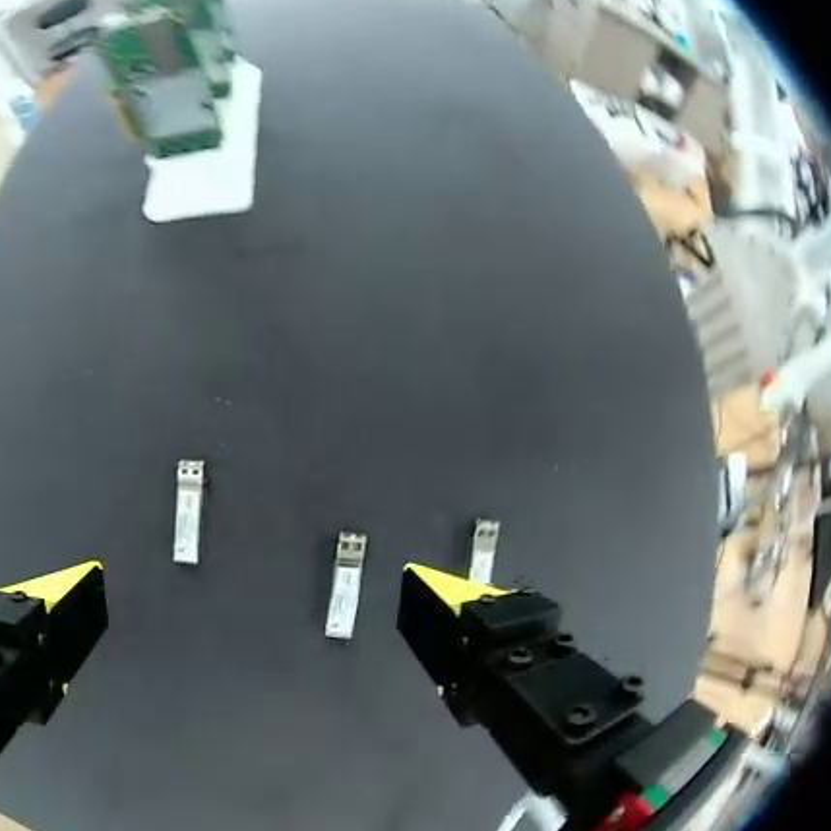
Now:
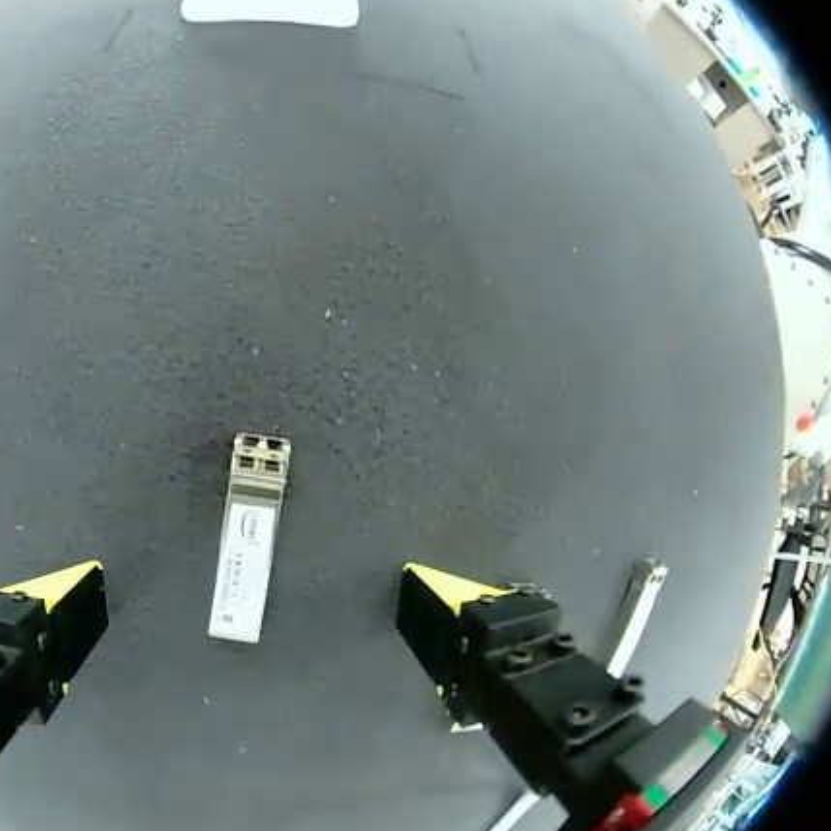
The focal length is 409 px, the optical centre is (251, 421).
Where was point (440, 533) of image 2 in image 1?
[291, 504]
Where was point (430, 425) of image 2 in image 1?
[278, 448]
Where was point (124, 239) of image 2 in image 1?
[129, 374]
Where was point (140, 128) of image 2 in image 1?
[131, 308]
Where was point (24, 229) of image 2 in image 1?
[78, 368]
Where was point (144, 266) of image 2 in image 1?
[139, 387]
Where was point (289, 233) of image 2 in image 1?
[204, 363]
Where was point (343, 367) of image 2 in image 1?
[231, 426]
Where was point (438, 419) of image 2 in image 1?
[282, 445]
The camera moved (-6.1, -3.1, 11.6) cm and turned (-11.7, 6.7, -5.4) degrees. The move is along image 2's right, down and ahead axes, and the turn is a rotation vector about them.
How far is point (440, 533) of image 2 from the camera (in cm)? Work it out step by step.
In image 1: (291, 504)
Lens distortion: too large to triangulate
Depth ~ 10.5 cm
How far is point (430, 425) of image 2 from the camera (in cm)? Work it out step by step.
In image 1: (278, 448)
Lens distortion: too large to triangulate
Depth ~ 10.7 cm
